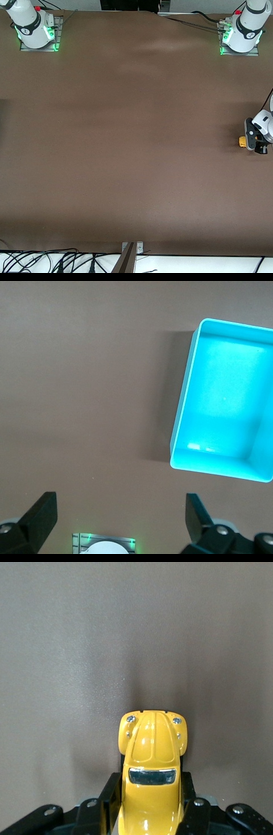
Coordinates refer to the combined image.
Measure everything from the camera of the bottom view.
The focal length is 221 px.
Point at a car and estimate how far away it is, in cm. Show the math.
Location: (151, 774)
Edges: (122, 772), (180, 772)
Apparent span = 180 − 122 = 58 px
Physical span ≈ 3.6 cm
Distance = focal length × physical span / apparent span = 221 × 3.6 / 58 = 13.7 cm
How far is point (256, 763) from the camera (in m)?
0.18
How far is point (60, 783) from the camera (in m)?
0.16
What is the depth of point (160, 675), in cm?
16.1
